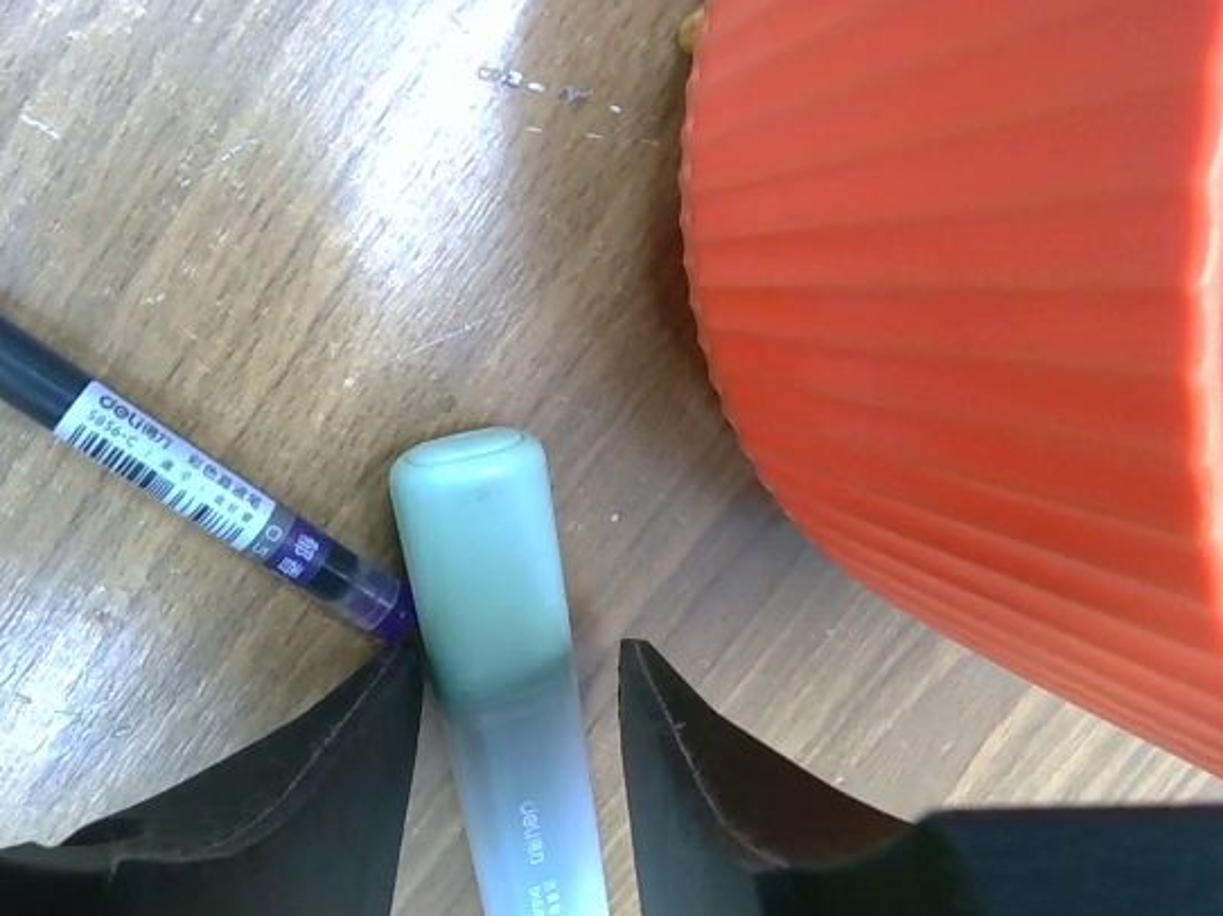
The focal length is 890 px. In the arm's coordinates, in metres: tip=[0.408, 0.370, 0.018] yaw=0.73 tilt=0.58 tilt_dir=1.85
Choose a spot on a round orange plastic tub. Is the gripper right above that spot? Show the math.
Round orange plastic tub: at (975, 217)
Going straight down, the gripper lands at: (511, 661)
Gap right in the picture ≈ 0.018 m
Gap up in the picture ≈ 0.070 m
Picture right, in the arm's axes = (cos(yaw), sin(yaw)) = (cos(0.73), sin(0.73)) = (0.745, 0.667)
Picture up, in the arm's axes = (-sin(yaw), cos(yaw)) = (-0.667, 0.745)
Move = gap right × picture right + gap up × picture up = 0.018 × (0.745, 0.667) + 0.070 × (-0.667, 0.745) = (-0.033, 0.064) m
New position = tip + move = (0.408, 0.370) + (-0.033, 0.064) = (0.375, 0.434) m
Length of the move = √((-0.033)² + 0.064²) = 0.072 m
Lined up (within 0.02 m)? 0.072 ≥ 0.02, so no
